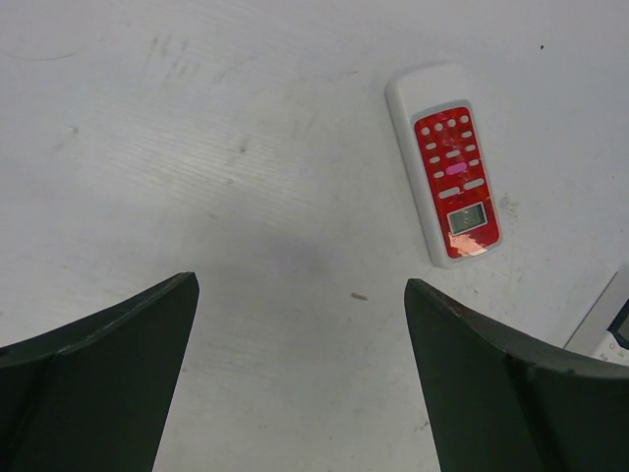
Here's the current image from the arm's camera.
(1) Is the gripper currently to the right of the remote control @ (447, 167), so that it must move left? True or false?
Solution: false
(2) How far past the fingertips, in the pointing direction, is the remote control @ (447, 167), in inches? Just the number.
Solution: 4.7
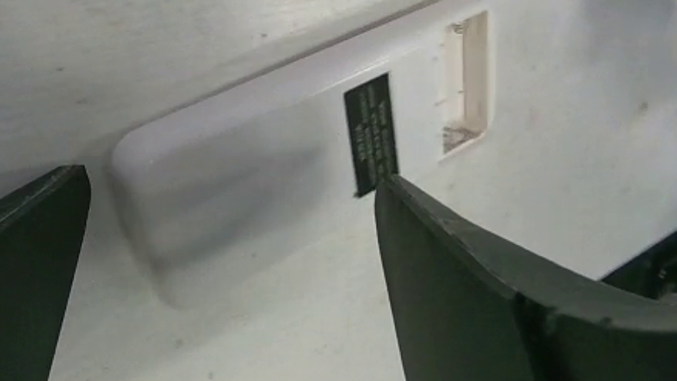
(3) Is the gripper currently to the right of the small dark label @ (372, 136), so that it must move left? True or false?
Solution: false
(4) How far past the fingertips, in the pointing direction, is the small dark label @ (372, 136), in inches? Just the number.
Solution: 1.1
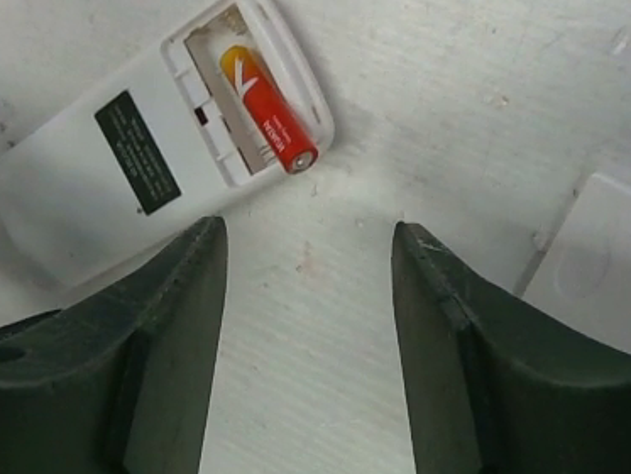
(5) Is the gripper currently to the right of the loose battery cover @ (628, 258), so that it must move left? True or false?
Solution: false
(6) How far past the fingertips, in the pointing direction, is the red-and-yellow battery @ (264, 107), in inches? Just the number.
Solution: 1.8
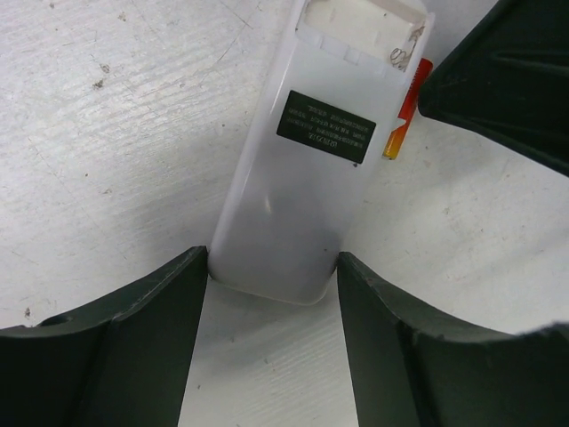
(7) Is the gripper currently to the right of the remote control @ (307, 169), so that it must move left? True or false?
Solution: false
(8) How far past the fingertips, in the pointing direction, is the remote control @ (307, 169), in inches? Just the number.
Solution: 0.7
